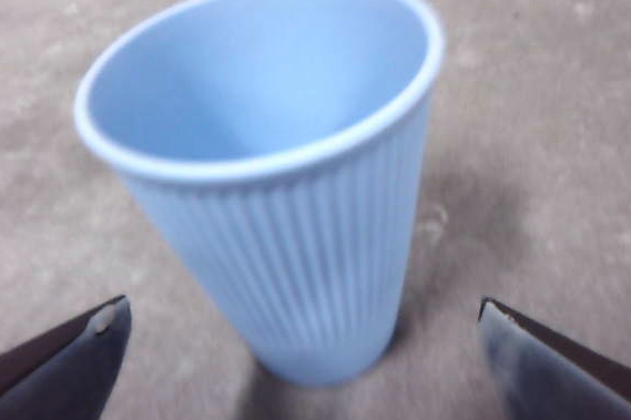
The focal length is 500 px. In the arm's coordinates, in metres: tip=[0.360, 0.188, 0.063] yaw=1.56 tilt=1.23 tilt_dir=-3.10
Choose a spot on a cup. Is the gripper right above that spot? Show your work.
Cup: pixel (275, 192)
Spot straight below the gripper: (310, 328)
Gap right in the image ≈ 0.001 m
Gap up in the image ≈ -0.013 m, ignoring height (the point only appears above the landing spot because of the viewpoint)
Image right, in the arm's axes = (cos(yaw), sin(yaw)) = (cos(1.56), sin(1.56)) = (0.011, 1.000)
Image up, in the arm's axes = (-sin(yaw), cos(yaw)) = (-1.000, 0.011)
Move = gap right × image right + gap up × image up = 0.001 × (0.011, 1.000) + (-0.013) × (-1.000, 0.011) = (0.013, 0.001) m
New position = tip + move = (0.360, 0.188) + (0.013, 0.001) = (0.373, 0.189) m
Length of the move = √(0.013² + 0.001²) = 0.013 m
Lined up (within 0.02 m)? 0.013 < 0.02, so yes
